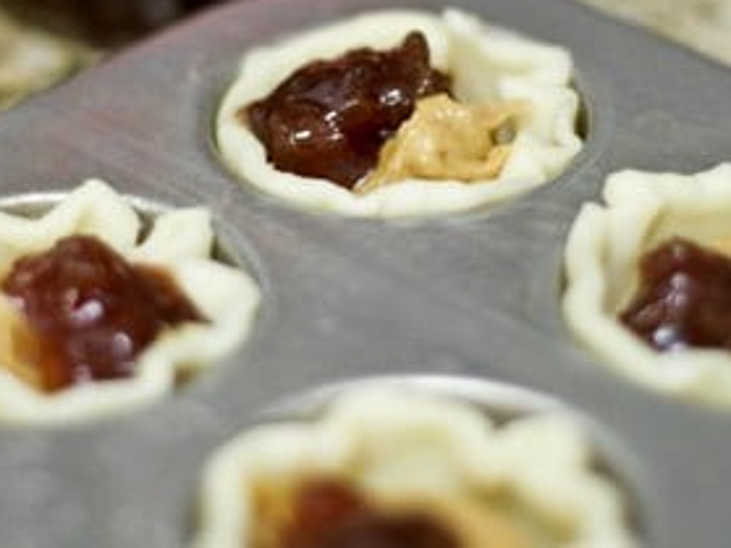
<question>How far does the filled mini tart at [45, 308] lie from the point of view of this shot? Roughly is fine.</question>
<answer>around 348 mm</answer>
<question>Tell me the distance from the viewpoint to the jam filling in crust at [51, 313]. Roughly is fine.</question>
<answer>around 348 mm</answer>
<question>Find the distance between the point at [475, 399] and the camera. Roughly is fine.</question>
<answer>around 335 mm</answer>
<question>Give an estimate of the distance between the jam filling in crust at [51, 313] and the peanut butter at [446, 142]. Roughly is fine.</question>
<answer>around 60 mm</answer>
<question>Could you estimate how far the peanut butter at [446, 142] is from the camera? Roughly is fine.</question>
<answer>around 380 mm</answer>
<question>So how far away from us is the point at [153, 179] in this picture? Roughly is fine.</question>
<answer>around 376 mm</answer>
